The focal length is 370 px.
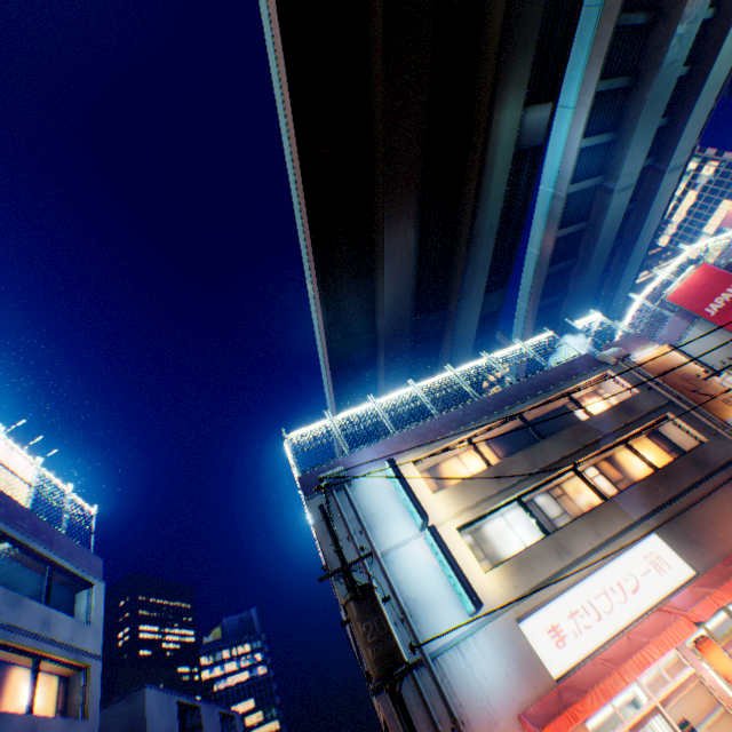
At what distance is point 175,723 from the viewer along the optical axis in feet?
63.0

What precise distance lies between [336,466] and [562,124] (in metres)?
28.2

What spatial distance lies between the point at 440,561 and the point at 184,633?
75621 millimetres

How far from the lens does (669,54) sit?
22297 mm

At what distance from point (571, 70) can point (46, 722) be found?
132ft

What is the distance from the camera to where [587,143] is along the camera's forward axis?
2562cm

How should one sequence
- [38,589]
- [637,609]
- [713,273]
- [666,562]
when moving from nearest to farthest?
[637,609] → [666,562] → [38,589] → [713,273]

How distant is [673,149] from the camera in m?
28.0

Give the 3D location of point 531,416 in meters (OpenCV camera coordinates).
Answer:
(7.87, 2.42, 17.44)

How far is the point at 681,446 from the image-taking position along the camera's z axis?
1592cm

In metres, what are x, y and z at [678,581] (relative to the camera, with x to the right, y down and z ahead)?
(9.84, 6.78, 11.52)

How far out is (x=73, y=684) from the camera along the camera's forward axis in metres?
13.3

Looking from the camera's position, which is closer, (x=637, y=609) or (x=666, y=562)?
(x=637, y=609)

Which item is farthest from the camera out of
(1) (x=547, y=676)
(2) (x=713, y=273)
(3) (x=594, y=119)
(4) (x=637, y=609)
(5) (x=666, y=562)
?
(3) (x=594, y=119)

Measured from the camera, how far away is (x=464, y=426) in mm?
15898

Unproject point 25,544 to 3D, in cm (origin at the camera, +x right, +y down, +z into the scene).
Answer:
(-1180, 620, 1269)

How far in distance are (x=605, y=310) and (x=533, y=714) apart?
39.7m

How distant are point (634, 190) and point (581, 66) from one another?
41.6 ft

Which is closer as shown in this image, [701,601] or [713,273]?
[701,601]

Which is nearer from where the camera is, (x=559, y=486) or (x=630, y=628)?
(x=630, y=628)

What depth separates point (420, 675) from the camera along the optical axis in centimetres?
995

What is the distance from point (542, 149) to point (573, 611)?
2775cm

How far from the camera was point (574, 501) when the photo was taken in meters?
14.3
